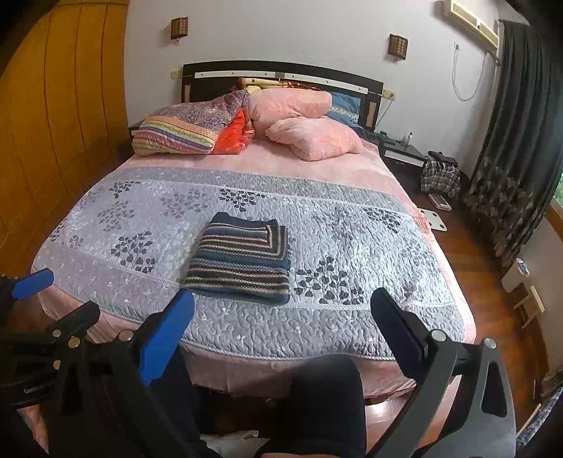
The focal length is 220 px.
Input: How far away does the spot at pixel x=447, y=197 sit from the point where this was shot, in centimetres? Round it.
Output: 219
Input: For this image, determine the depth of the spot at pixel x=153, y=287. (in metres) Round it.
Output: 0.67
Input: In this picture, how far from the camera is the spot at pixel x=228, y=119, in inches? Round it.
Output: 53
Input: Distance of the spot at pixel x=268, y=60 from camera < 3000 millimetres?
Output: yes
